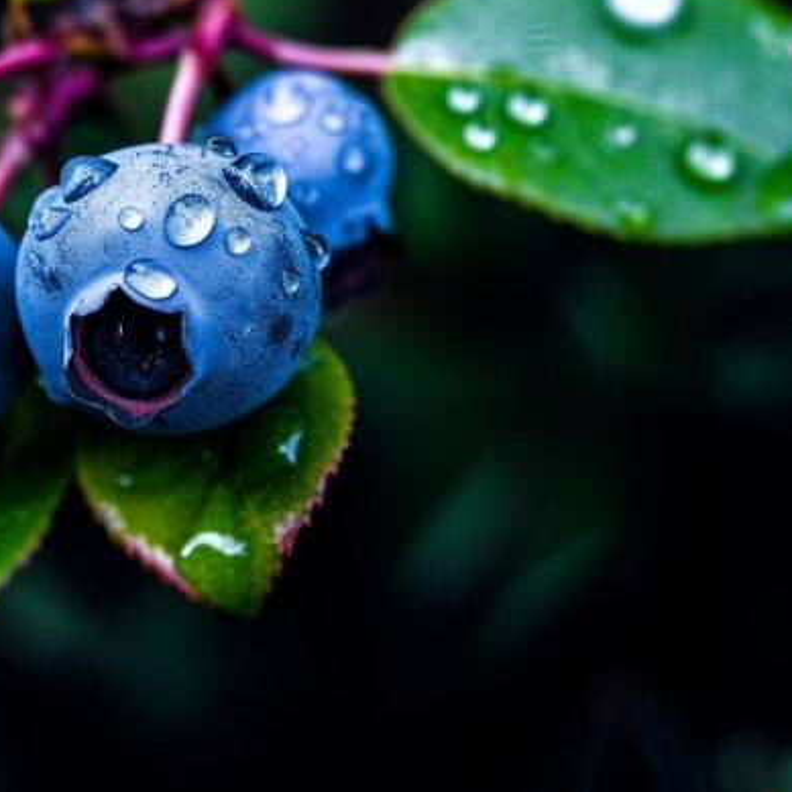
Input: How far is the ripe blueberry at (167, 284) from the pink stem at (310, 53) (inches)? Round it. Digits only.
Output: 1
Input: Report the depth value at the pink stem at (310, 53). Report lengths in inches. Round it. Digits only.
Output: 4
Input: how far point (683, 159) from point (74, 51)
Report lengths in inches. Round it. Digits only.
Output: 1
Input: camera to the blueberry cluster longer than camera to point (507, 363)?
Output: no
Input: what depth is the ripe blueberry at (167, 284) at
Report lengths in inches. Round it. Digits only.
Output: 3
